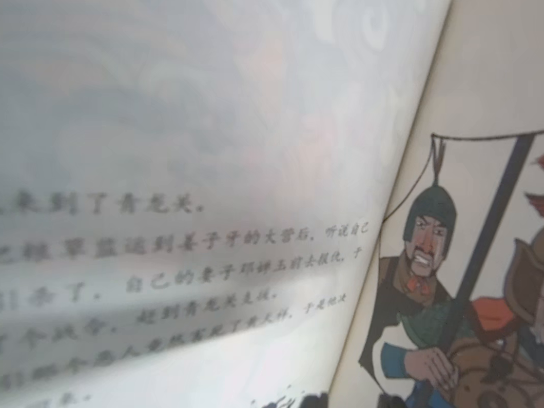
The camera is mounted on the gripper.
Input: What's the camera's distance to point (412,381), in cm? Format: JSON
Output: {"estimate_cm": 11.1}
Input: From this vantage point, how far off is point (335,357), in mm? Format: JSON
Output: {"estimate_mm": 139}
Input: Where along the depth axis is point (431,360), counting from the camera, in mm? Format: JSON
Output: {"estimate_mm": 106}
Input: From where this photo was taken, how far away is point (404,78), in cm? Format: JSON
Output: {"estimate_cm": 9.9}
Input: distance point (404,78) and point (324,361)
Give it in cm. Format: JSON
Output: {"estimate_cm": 10.4}
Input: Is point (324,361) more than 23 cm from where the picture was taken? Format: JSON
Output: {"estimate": false}
